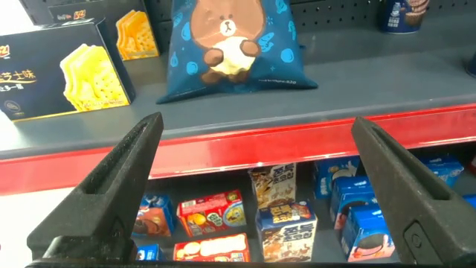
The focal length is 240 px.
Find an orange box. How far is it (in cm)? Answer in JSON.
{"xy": [225, 249], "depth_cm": 49.5}
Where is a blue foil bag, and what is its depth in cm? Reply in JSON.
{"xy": [235, 52], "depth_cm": 27.1}
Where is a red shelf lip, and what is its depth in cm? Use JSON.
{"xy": [242, 149], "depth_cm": 27.4}
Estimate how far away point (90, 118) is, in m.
0.322
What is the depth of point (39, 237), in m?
0.064
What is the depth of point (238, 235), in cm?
51.2
